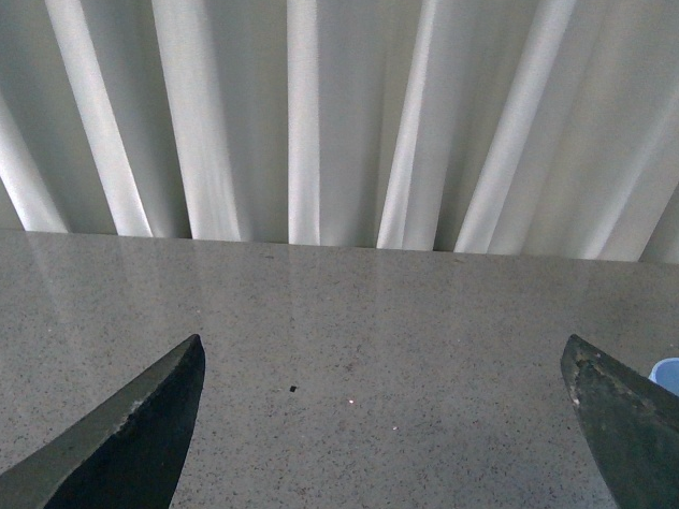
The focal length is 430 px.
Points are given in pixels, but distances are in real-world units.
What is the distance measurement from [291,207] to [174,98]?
8.17 inches

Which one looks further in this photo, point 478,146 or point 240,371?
point 478,146

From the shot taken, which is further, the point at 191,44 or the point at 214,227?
the point at 214,227

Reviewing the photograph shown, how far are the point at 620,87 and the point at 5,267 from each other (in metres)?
0.845

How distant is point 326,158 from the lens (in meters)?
0.580

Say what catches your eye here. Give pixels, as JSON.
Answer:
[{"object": "blue cup", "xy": [668, 375]}]

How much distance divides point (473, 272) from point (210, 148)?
1.320 ft

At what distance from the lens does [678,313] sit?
542 millimetres

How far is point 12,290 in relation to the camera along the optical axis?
54.8 centimetres

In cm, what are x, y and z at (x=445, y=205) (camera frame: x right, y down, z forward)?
(15.7, -7.2, 63.8)

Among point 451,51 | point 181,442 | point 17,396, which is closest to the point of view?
point 181,442

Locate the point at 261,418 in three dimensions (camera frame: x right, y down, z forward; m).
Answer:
(-0.072, 0.151, 0.391)

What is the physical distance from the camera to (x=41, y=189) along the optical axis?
24.95 inches

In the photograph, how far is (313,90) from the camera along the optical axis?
0.524m

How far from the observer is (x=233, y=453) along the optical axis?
360 millimetres

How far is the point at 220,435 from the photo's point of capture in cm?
37.4

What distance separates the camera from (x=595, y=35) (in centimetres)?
49.1

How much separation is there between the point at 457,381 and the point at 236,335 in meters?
0.245
